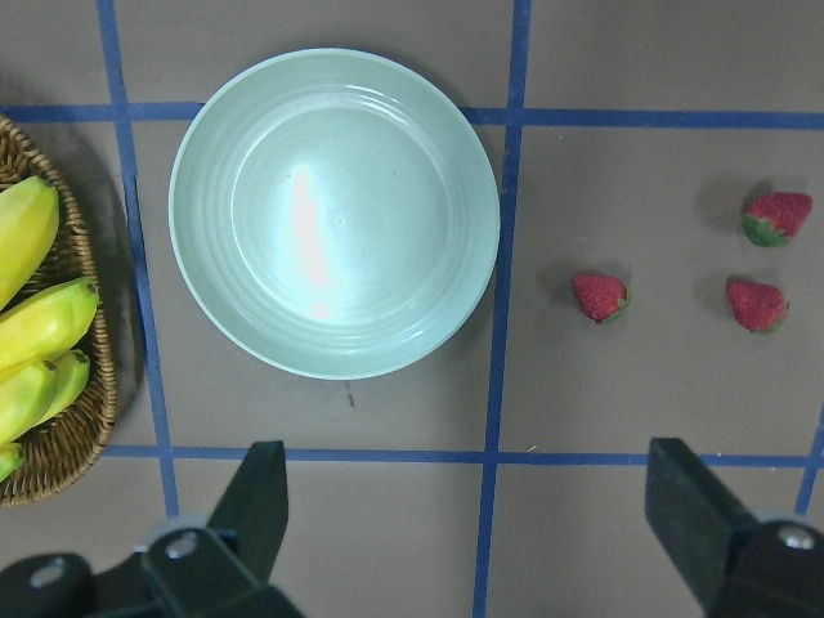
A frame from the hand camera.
To push the red strawberry @ [774, 218] off the farther of the photo's left and right edges, which side of it do I poke, right or left? Answer: Right.
Scanning the camera image from right to left, does the red strawberry @ [774, 218] show up later than the gripper? Answer: No.
